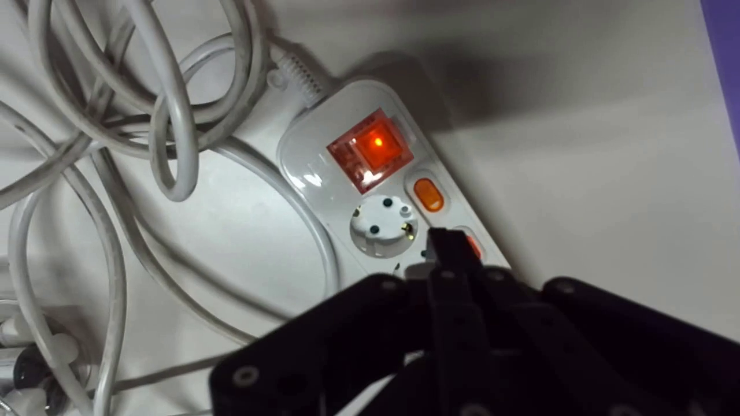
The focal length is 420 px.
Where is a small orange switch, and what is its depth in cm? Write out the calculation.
Pixel: (428, 192)
Edges: (417, 180), (439, 209)
Span in pixels = √((439 − 417)² + (209 − 180)²) = 36 px
Real span ≈ 2.1 cm
Depth = focal length × real span / span in pixels = 420 × 2.1 / 36 = 24.5 cm
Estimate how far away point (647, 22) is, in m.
0.248
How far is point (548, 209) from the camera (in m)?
0.285
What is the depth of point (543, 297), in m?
0.122
